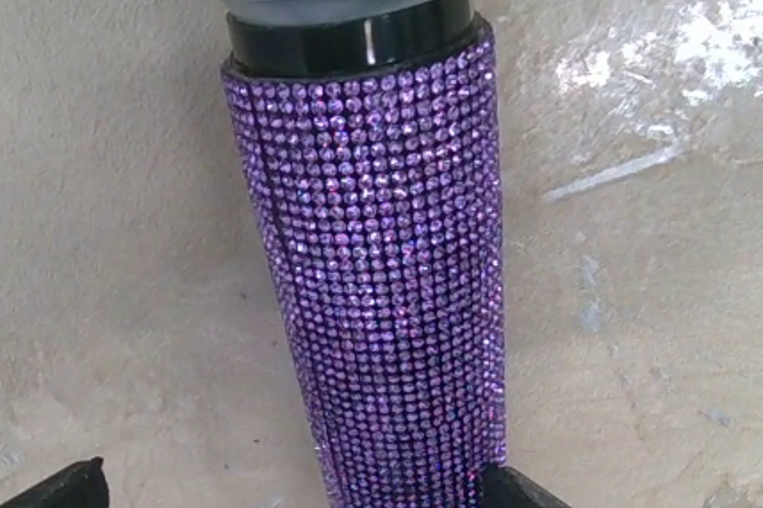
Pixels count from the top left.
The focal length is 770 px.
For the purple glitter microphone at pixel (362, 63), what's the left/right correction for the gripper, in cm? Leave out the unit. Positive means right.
1.2

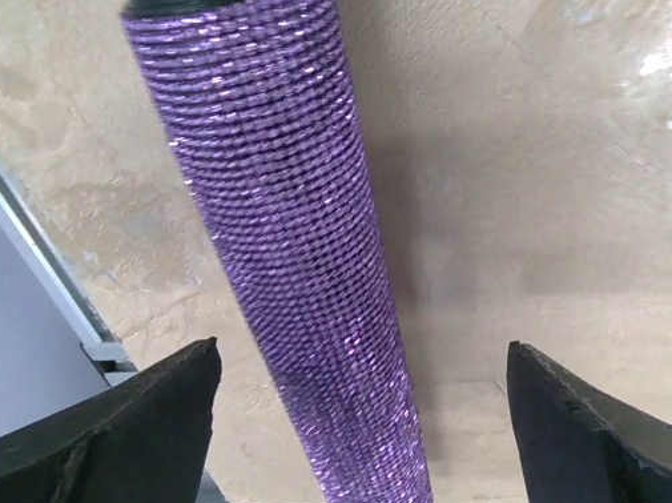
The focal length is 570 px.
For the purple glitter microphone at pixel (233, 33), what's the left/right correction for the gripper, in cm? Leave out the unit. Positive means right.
-1.9

